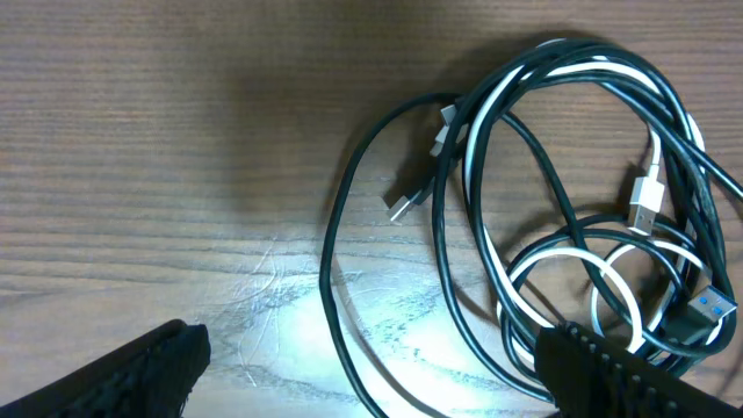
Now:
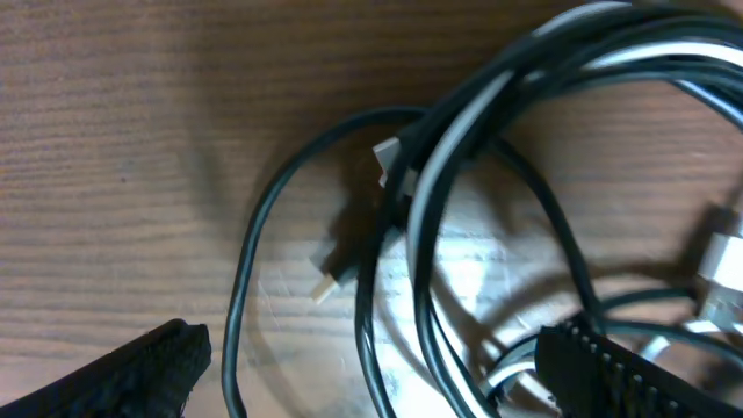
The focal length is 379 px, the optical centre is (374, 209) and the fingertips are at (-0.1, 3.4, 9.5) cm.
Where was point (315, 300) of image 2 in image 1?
[388, 220]
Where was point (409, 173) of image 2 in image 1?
[460, 124]
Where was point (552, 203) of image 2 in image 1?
[543, 157]
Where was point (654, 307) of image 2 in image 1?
[606, 223]
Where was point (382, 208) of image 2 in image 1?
[444, 145]
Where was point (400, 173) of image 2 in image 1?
[455, 124]
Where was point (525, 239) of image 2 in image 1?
[524, 184]
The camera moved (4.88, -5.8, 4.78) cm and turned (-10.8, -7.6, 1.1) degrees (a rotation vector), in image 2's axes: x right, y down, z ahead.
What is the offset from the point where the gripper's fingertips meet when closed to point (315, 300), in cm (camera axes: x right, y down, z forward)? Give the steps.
In image 1: (388, 220)
Lens distortion: small
With the camera's turn undone = (388, 220) rotated by (10.8, 7.6, -1.1) degrees = (439, 147)
Parallax in y = 147 - 300 = -153 px
Pixels from centre = 147 - 209 = -62 px
Depth = (focal length · move down - pixels from centre · move ahead) / parallax = (379 · (-5.8) - (-62) · 4.78) / (-153) = (-2198.2 - (-296.36)) / (-153) = -1901.84 / (-153) = 12.4 cm
Right of the camera = (x - centre x) · depth / focal length = (315 - 374) · 12.4 / 379 = -1.9 cm
Down from the camera = (y - centre y) · depth / focal length = (300 - 209) · 12.4 / 379 = 3.0 cm
Offset = (right, down, depth) - fingertips = (-1.9, 3.0, 12.4) - (-0.1, 3.4, 9.5) = (-1.8, -0.4, 2.9) cm
If I closed now, would that point be between the fingertips? no
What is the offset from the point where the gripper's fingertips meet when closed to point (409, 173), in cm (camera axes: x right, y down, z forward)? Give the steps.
In image 1: (460, 124)
Lens distortion: small
With the camera's turn undone = (460, 124) rotated by (10.8, 7.6, -1.1) degrees = (520, 37)
Parallax in y = 37 - 173 = -136 px
Pixels from centre = 37 - 209 = -172 px
Depth = (focal length · move down - pixels from centre · move ahead) / parallax = (379 · (-5.8) - (-172) · 4.78) / (-136) = (-2198.2 - (-822.16)) / (-136) = -1376.04 / (-136) = 10.1 cm
Right of the camera = (x - centre x) · depth / focal length = (409 - 374) · 10.1 / 379 = 0.9 cm
Down from the camera = (y - centre y) · depth / focal length = (173 - 209) · 10.1 / 379 = -1.0 cm
Offset = (right, down, depth) - fingertips = (0.9, -1.0, 10.1) - (-0.1, 3.4, 9.5) = (1.0, -4.4, 0.6) cm
If I closed now, would that point be between the fingertips? no
